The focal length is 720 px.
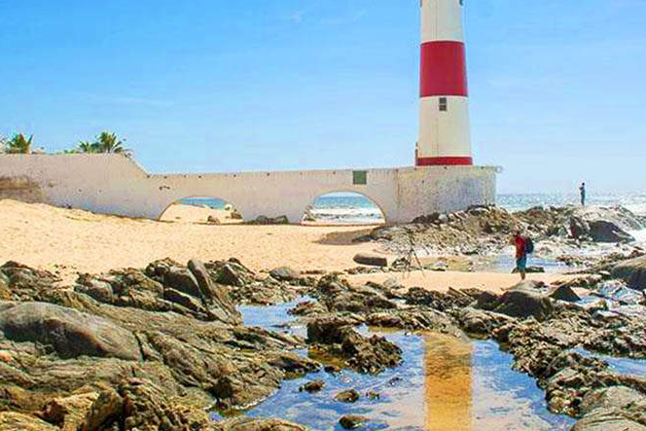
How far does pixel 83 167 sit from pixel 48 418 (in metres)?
27.7

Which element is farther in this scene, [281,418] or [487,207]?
[487,207]

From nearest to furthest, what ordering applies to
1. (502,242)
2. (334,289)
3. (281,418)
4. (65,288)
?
1. (281,418)
2. (65,288)
3. (334,289)
4. (502,242)

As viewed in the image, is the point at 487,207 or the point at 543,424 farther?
the point at 487,207

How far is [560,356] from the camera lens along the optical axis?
10.8 m

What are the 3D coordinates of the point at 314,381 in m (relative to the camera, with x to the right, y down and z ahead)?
(-0.09, 2.34, 10.40)

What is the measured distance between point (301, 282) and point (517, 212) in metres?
20.2

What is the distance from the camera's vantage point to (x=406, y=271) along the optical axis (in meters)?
21.4

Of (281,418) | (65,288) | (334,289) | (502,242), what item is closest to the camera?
(281,418)

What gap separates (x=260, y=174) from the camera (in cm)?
3426

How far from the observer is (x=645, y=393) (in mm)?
8847

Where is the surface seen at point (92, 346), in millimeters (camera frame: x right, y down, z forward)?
(-2814, 1608, 9336)

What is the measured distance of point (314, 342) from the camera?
42.4 feet

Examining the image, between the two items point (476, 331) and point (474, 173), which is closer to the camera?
point (476, 331)

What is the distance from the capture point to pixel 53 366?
28.5 ft

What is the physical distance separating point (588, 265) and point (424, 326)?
11251 millimetres

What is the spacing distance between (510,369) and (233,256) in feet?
44.2

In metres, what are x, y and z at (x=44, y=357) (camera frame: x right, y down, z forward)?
(-3.20, 1.63, 8.82)

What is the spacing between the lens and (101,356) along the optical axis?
9325 millimetres

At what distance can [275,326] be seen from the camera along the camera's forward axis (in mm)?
14388

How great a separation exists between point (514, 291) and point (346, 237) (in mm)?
14506

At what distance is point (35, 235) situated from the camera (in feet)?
77.9

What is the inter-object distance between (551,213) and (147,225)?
19.3 m
